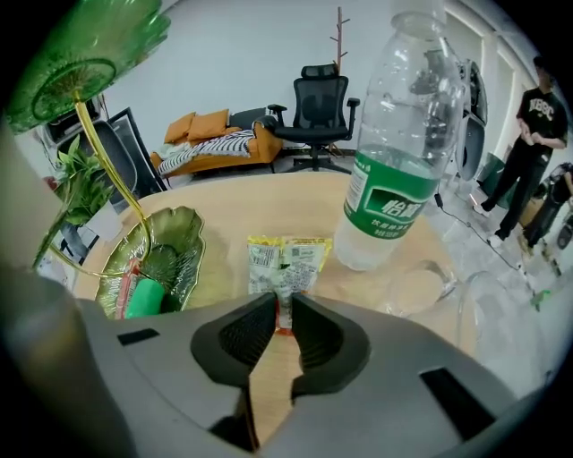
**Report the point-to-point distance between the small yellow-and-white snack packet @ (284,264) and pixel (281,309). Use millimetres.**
About 40 mm apart.

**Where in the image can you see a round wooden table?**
(234,211)

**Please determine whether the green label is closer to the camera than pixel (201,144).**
Yep.

